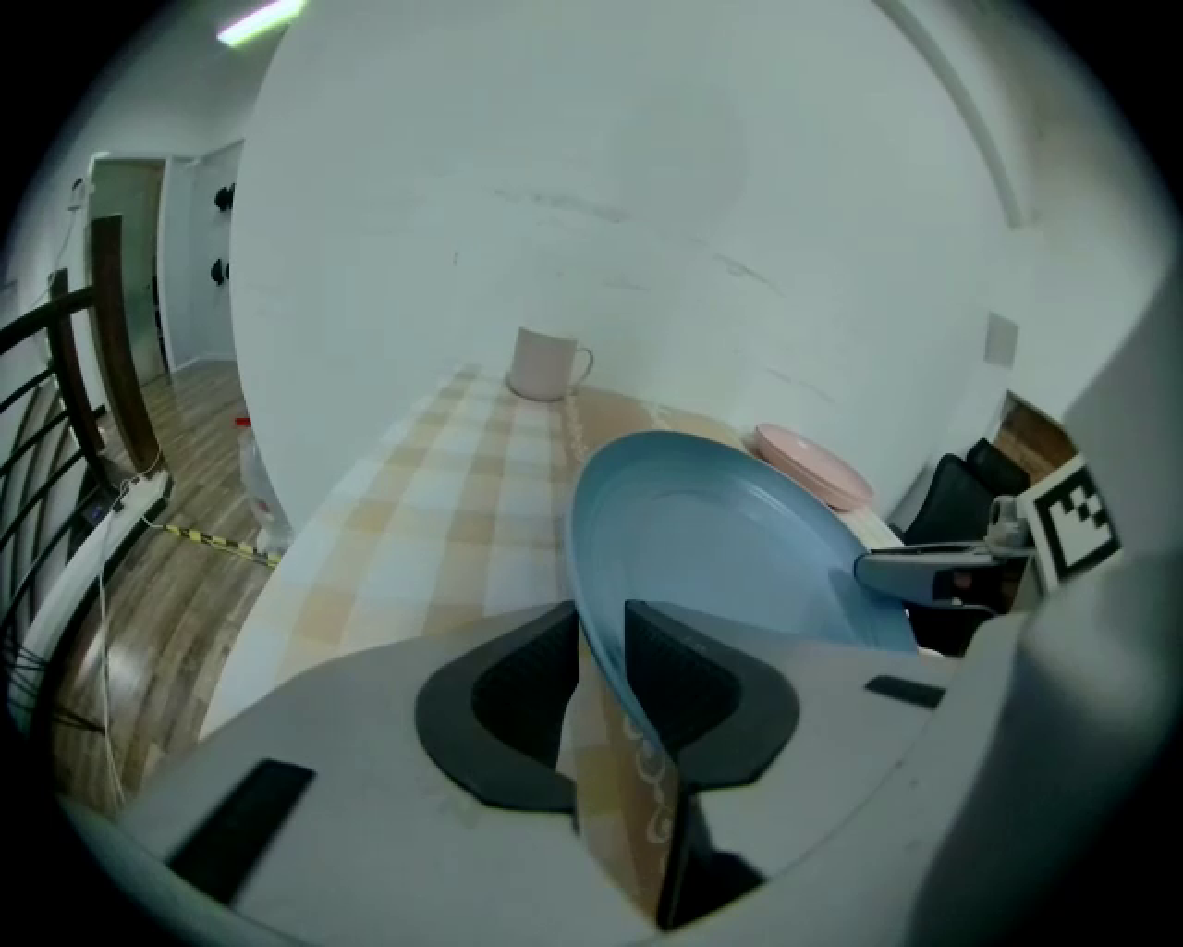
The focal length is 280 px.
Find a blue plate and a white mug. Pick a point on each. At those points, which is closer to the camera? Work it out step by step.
Blue plate: at (675, 518), depth ≈ 18.3 cm
White mug: at (540, 372), depth ≈ 35.6 cm
Depths: 18.3 < 35.6
Answer: blue plate
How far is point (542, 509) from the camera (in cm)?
21.3
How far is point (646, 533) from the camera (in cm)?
16.3
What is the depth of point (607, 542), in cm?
14.8
